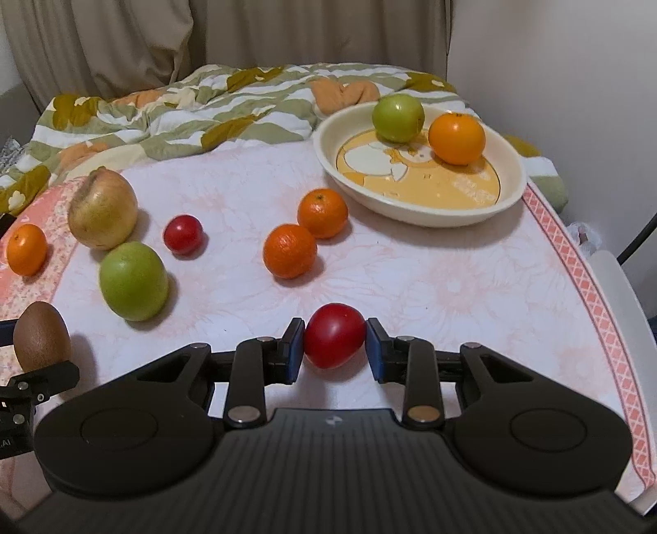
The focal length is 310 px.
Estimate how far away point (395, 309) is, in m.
0.19
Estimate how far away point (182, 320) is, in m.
0.19
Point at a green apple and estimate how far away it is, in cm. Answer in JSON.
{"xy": [133, 275], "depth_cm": 16.4}
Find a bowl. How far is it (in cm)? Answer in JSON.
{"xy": [352, 121], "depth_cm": 30.8}
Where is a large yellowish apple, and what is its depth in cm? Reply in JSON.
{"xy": [103, 206], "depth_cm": 19.5}
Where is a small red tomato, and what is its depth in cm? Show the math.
Pixel: (334, 334)
Endpoints: (309, 360), (355, 309)
Apparent span = √((355 - 309)² + (360 - 309)²) = 69 px
Real span ≈ 3.1 cm
Distance from the camera = focal length · real span / apparent span = 310 · 3.1 / 69 = 13.9 cm
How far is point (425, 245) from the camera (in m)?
0.22
